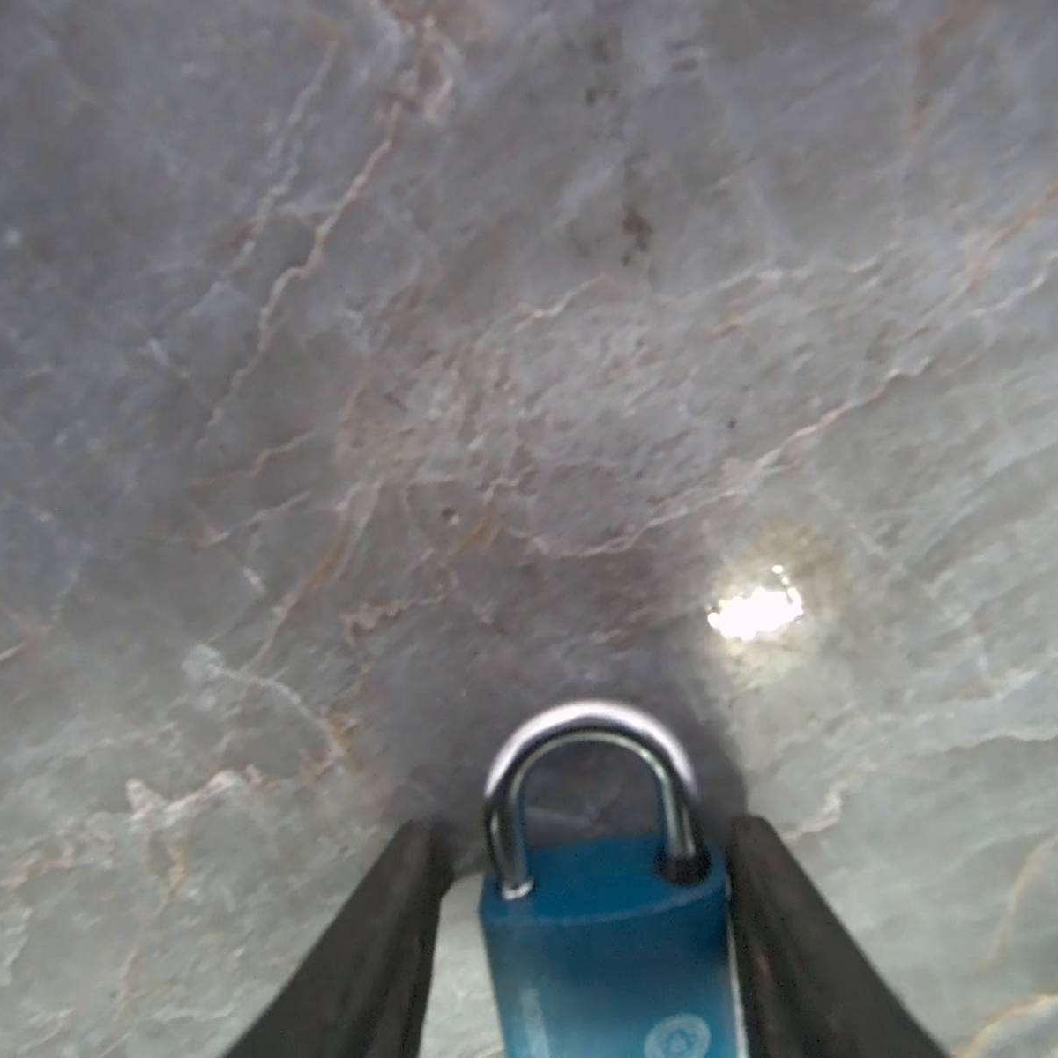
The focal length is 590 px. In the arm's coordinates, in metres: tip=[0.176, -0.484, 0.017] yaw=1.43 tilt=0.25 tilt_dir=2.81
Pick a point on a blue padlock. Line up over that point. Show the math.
Blue padlock: at (606, 953)
Spot straight below the gripper: (568, 865)
Offset right in the image ≈ 0.005 m
Offset up in the image ≈ -0.005 m
Image right, in the arm's axes = (cos(yaw), sin(yaw)) = (cos(1.43), sin(1.43)) = (0.140, 0.990)
Image up, in the arm's axes = (-sin(yaw), cos(yaw)) = (-0.990, 0.140)
Move = offset right × image right + offset up × image up = 0.005 × (0.140, 0.990) + (-0.005) × (-0.990, 0.140) = (0.006, 0.004) m
New position = tip + move = (0.176, -0.484) + (0.006, 0.004) = (0.182, -0.480) m
Distance to move = √(0.006² + 0.004²) = 0.007 m
Lined up before the move (within 0.02 m)? 0.007 < 0.02, so yes
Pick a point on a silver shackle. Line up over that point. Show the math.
Silver shackle: at (585, 733)
Spot straight below the gripper: (568, 865)
Offset right in the image ≈ 0.003 m
Offset up in the image ≈ 0.021 m
Image right, in the arm's axes = (cos(yaw), sin(yaw)) = (cos(1.43), sin(1.43)) = (0.140, 0.990)
Image up, in the arm's axes = (-sin(yaw), cos(yaw)) = (-0.990, 0.140)
Move = offset right × image right + offset up × image up = 0.003 × (0.140, 0.990) + 0.021 × (-0.990, 0.140) = (-0.020, 0.006) m
New position = tip + move = (0.176, -0.484) + (-0.020, 0.006) = (0.156, -0.478) m
Distance to move = √((-0.020)² + 0.006²) = 0.021 m
Lined up before the move (within 0.02 m)? 0.021 ≥ 0.02, so no
